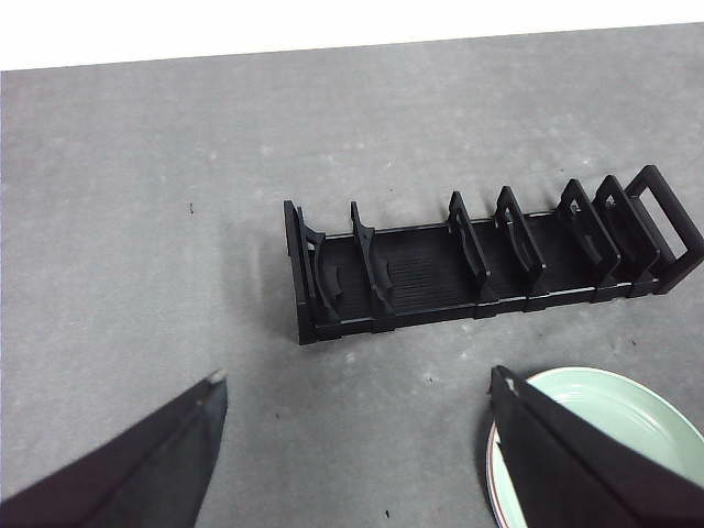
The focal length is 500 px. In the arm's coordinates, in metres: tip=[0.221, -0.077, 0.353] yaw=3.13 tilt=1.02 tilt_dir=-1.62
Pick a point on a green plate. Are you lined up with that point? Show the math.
Green plate: pixel (615, 424)
Where the gripper would land if it went straight down: below the picture
Gap right in the picture ≈ 0.252 m
Gap up in the picture ≈ 0.116 m
Picture right, in the arm's axes = (cos(yaw), sin(yaw)) = (cos(3.13), sin(3.13)) = (-1.000, 0.012)
Picture up, in the arm's axes = (-sin(yaw), cos(yaw)) = (-0.012, -1.000)
Move = gap right × picture right + gap up × picture up = 0.252 × (-1.000, 0.012) + 0.116 × (-0.012, -1.000) = (-0.253, -0.113) m
Target = tip + move = (0.221, -0.077) + (-0.253, -0.113) = (-0.032, -0.190) m
Distance to move = √((-0.253)² + (-0.113)²) = 0.277 m
Lined up (within 0.02 m)? 0.277 ≥ 0.02, so no
